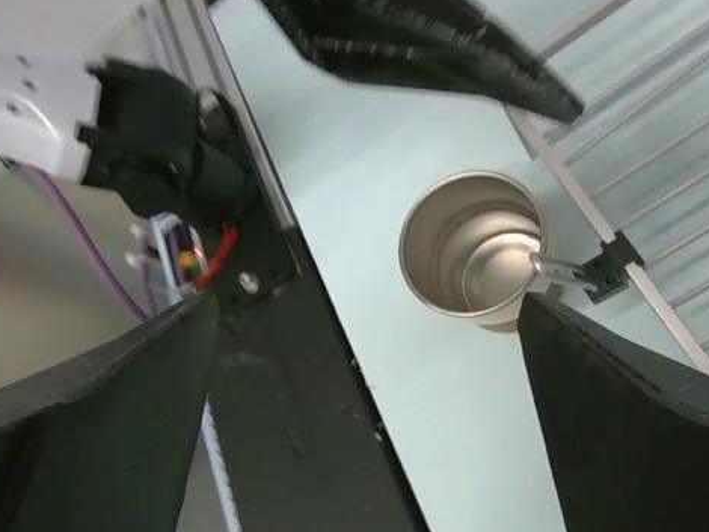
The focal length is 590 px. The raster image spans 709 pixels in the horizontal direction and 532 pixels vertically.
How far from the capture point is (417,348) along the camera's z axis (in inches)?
15.14

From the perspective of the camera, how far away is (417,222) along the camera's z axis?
0.324m

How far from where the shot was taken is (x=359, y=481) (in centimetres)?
37.5

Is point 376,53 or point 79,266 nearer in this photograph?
point 376,53

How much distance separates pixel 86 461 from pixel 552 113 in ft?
0.467

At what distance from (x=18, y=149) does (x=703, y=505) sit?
387 millimetres

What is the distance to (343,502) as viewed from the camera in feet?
1.237

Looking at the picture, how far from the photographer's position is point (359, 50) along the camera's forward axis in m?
0.169

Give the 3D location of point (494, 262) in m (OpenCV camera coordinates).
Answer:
(0.088, -0.002, 0.371)

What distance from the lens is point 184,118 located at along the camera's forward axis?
15.77 inches

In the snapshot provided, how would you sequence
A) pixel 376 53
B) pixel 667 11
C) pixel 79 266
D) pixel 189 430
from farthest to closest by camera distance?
pixel 79 266 → pixel 667 11 → pixel 376 53 → pixel 189 430

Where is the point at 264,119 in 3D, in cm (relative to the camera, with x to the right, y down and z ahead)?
(-7.9, -12.9, 51.7)

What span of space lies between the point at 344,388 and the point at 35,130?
0.818 feet

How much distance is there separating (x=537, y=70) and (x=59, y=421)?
5.40 inches

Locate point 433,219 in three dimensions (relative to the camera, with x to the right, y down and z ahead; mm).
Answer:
(45, -26, 332)

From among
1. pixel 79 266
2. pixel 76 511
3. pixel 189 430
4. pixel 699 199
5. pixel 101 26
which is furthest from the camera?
pixel 101 26

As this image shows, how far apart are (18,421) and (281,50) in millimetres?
512

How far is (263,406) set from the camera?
427 millimetres

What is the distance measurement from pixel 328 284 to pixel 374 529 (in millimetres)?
166

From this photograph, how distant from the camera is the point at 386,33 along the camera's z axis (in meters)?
0.156

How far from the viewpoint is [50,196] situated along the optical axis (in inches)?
25.34

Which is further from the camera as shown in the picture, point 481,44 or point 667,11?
point 667,11

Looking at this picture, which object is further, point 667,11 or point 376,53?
point 667,11
